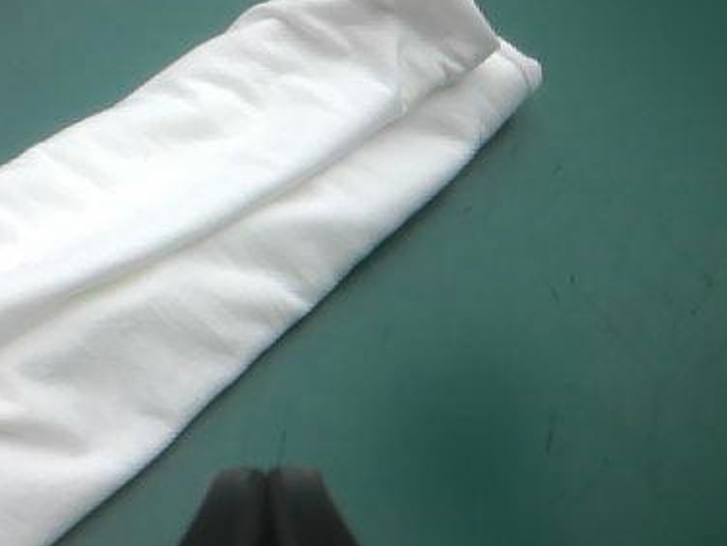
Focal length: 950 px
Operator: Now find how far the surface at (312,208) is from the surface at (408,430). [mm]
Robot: 103 millimetres
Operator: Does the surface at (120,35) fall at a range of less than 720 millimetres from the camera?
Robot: Yes
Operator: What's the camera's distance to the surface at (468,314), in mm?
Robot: 415 millimetres
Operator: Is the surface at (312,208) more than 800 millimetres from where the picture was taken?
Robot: No
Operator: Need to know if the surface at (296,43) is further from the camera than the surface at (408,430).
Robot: Yes
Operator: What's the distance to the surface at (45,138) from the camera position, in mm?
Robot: 391 millimetres
